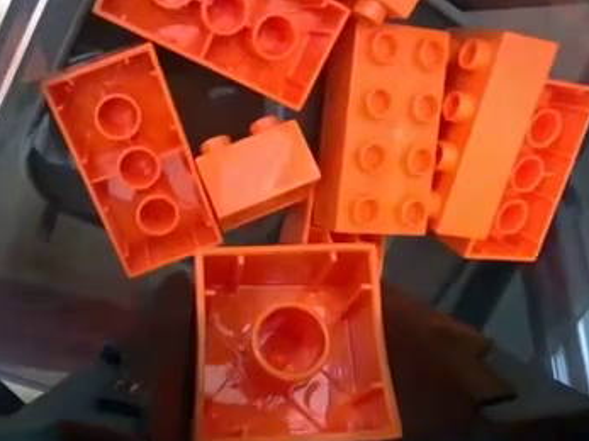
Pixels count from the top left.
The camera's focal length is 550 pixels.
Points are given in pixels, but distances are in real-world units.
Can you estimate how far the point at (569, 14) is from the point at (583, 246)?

Straight line: 0.083 meters.

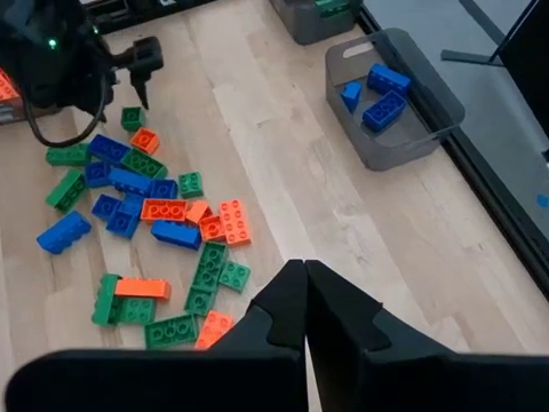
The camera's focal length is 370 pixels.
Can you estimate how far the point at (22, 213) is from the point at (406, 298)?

Straight line: 0.573 meters.

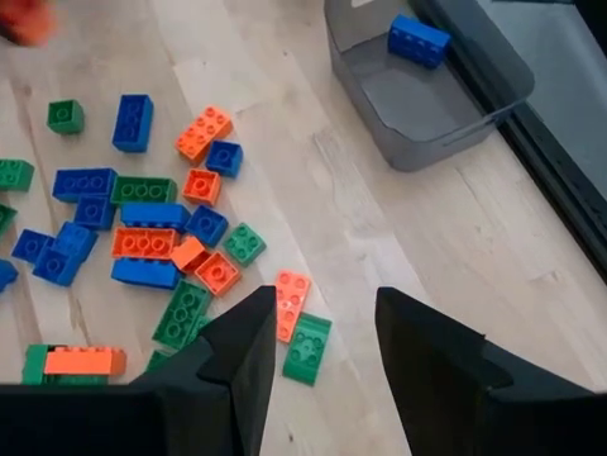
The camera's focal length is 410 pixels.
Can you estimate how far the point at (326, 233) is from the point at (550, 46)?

Straight line: 1.478 meters.

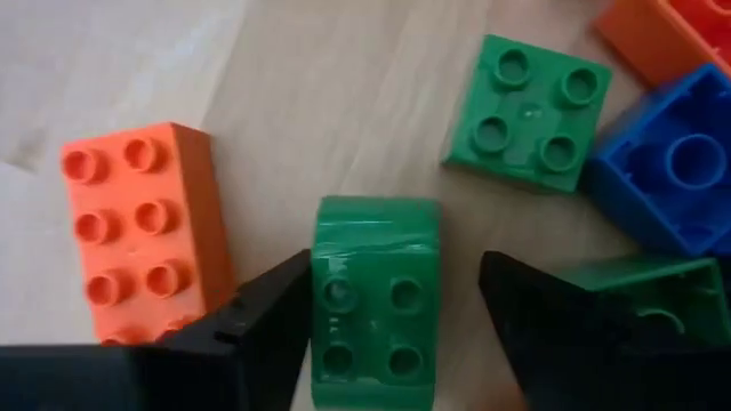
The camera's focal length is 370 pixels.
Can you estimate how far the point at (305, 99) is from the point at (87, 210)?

Straight line: 0.060 meters.

